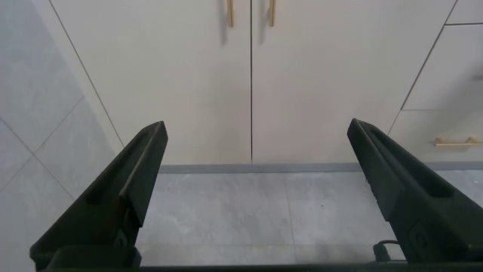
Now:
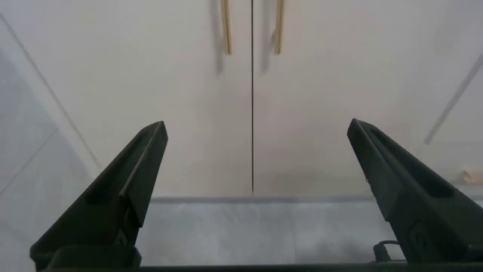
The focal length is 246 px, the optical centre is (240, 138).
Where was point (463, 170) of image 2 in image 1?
[436, 137]
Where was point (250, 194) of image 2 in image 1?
[249, 161]
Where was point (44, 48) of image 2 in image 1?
[80, 22]
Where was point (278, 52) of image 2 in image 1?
[271, 25]
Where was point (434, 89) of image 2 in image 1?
[402, 59]
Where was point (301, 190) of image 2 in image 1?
[294, 157]
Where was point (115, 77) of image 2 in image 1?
[137, 47]
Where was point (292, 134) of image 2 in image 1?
[285, 100]
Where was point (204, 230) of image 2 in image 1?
[208, 196]
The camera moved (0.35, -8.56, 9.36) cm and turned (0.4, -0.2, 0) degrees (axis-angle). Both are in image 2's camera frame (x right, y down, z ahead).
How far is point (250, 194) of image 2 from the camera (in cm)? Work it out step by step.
In image 1: (249, 161)
Lens distortion: small
Without the rotation = (249, 161) rotated by (-0.4, 0.2, 0) degrees = (250, 163)
Disparity in y = 163 − 194 = -31 px
Pixels from centre = 163 − 138 = 25 px
Depth = (focal length × move down − pixels from centre × move ahead) ÷ disparity = (246 × (-8.56) − 25 × 9.36) ÷ (-31) = (-2105.76 − 234) ÷ (-31) = -2339.76 ÷ (-31) = 75.5 cm
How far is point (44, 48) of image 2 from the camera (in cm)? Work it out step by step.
In image 1: (80, 22)
Lens distortion: small
Without the rotation = (80, 22) rotated by (-0.4, 0.2, 0) degrees = (82, 24)
Disparity in x = 82 − 44 = 38 px
Pixels from centre = 82 − 240 = -158 px
Depth = (focal length × move right − pixels from centre × move ahead) ÷ disparity = (246 × 0.35 − (-158) × 9.36) ÷ 38 = (86.1 − (-1478.88)) ÷ 38 = 1564.98 ÷ 38 = 41.2 cm
